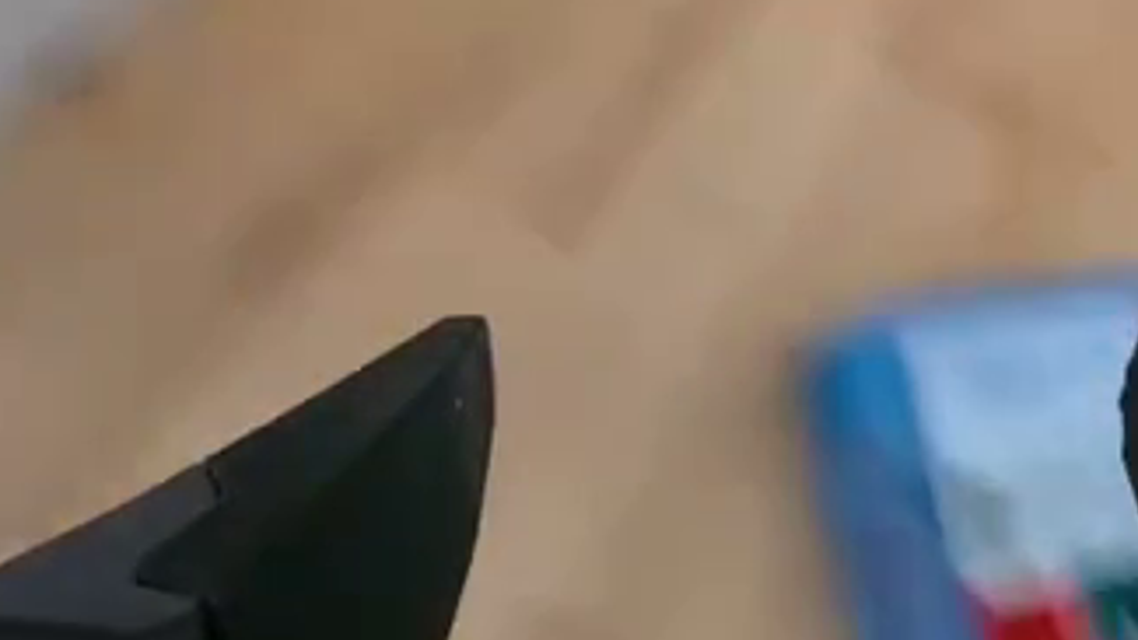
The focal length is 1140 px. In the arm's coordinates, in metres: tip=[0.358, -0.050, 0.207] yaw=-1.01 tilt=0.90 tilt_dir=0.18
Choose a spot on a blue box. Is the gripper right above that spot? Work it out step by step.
Blue box: at (1013, 529)
Where the gripper would land: (393, 591)
Error right in the picture ≈ 0.148 m
Error up in the picture ≈ 0.018 m
Picture right, in the arm's axes = (cos(yaw), sin(yaw)) = (cos(-1.01), sin(-1.01)) = (0.532, -0.847)
Picture up, in the arm's axes = (-sin(yaw), cos(yaw)) = (0.847, 0.532)
Move = error right × picture right + error up × picture up = 0.148 × (0.532, -0.847) + 0.018 × (0.847, 0.532) = (0.094, -0.116) m
New position = tip + move = (0.358, -0.050) + (0.094, -0.116) = (0.452, -0.166) m
Distance to move = √(0.094² + (-0.116)²) = 0.149 m
Lined up (within 0.02 m)? 0.149 ≥ 0.02, so no
